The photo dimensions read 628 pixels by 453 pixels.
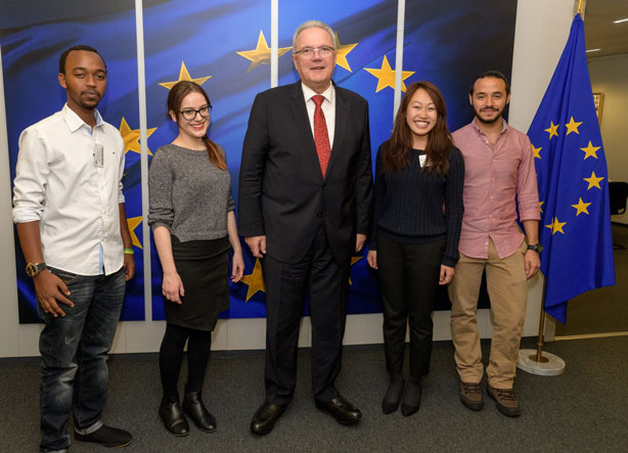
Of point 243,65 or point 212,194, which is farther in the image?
point 243,65

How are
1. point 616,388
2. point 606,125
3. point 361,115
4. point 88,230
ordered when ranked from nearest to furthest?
point 88,230
point 361,115
point 616,388
point 606,125

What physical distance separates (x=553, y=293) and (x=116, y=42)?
3.03m

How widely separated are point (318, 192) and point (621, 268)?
5197 mm

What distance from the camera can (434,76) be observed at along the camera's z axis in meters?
3.05

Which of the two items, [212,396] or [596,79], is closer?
[212,396]

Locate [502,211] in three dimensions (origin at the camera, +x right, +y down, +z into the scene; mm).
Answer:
(991, -81, 2500)

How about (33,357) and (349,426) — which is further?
(33,357)

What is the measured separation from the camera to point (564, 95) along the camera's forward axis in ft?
9.53

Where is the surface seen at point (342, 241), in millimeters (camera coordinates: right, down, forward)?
(136, 74, 2301)

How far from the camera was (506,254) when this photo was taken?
2.50 meters

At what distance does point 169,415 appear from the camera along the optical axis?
2281 millimetres

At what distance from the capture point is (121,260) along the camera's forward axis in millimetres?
2109

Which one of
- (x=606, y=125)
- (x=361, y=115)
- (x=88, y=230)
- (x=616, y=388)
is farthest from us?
(x=606, y=125)

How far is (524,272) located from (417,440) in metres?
1.04

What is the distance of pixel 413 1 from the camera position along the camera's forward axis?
117 inches

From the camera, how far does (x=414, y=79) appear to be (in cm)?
304

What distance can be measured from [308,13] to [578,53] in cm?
165

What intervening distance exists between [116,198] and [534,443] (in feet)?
7.29

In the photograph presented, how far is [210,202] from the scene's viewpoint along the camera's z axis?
7.01ft

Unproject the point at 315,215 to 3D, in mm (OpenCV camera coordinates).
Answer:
(7, -52, 2213)

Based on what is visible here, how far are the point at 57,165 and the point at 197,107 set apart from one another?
0.62 m

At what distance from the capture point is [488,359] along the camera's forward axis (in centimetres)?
317
